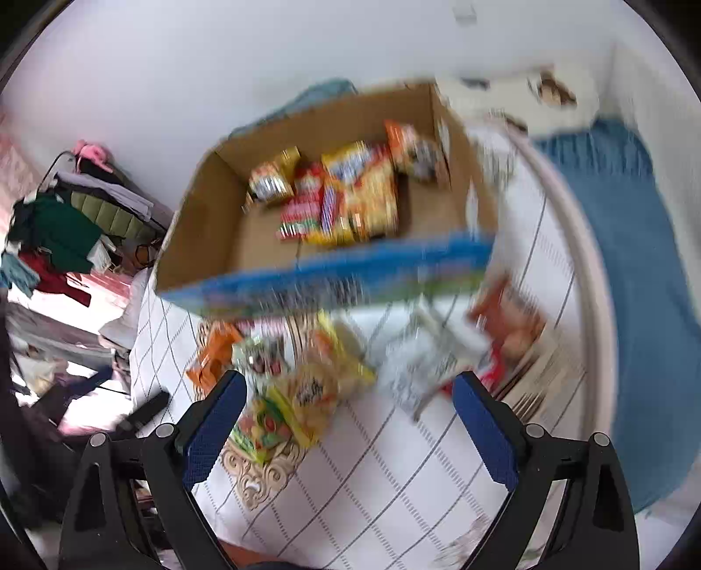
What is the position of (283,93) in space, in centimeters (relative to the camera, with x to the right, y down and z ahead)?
(-30.5, -88.8, 93.2)

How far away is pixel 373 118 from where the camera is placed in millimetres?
316

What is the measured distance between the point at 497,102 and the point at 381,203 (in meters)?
0.840

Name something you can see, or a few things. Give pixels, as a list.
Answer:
- quilted bedspread (386, 474)

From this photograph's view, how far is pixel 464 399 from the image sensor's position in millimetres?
95

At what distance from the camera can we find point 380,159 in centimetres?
32.5

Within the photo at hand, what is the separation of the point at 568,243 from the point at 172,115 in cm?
161.9

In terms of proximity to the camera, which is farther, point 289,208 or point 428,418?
point 289,208

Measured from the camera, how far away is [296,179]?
37.9cm

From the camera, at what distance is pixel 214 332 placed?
1.090ft

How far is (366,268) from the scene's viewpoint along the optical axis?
0.656 ft

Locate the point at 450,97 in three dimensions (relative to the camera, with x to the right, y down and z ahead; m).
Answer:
(0.367, -0.732, 0.765)

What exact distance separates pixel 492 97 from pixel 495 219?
0.941 m

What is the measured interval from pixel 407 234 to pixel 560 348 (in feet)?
0.676

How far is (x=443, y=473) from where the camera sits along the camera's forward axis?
20.0 centimetres

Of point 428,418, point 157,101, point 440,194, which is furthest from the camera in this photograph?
point 157,101

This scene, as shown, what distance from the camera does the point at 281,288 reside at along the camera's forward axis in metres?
0.231
